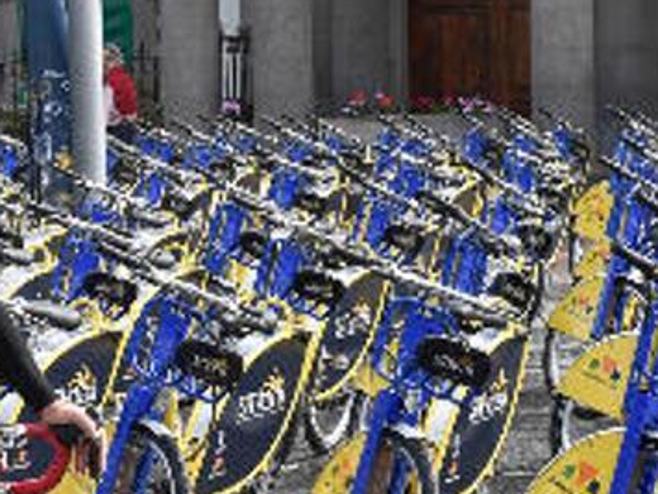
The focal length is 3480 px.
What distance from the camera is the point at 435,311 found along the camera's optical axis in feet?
32.2

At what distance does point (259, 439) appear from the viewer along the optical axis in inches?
411

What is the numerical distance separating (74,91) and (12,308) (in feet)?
28.7

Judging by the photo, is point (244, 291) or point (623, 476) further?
point (244, 291)

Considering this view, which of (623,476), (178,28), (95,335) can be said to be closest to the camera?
(623,476)

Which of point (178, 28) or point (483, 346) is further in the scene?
point (178, 28)

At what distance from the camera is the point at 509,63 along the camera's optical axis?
3530cm

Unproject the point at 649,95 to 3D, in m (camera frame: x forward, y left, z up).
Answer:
(34.15, -3.13, 1.48)

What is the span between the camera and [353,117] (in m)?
32.1

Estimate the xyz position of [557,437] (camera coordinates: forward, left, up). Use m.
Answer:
(11.87, -0.78, -0.65)

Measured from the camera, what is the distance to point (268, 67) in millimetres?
34296

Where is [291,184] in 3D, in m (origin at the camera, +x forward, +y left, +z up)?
(18.06, 0.20, 0.33)

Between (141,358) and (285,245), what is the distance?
305cm

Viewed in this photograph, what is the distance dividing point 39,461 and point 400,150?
8.49m

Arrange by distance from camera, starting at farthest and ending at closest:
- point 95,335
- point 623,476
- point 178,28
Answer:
point 178,28, point 95,335, point 623,476

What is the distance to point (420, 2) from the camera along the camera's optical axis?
35808mm

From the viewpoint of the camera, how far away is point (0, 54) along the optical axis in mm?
38285

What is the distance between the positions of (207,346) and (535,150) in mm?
10353

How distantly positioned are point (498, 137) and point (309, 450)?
8.91 metres

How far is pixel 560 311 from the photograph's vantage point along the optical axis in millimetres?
13009

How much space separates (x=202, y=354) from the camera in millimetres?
9989

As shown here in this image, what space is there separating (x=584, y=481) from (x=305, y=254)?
462 cm
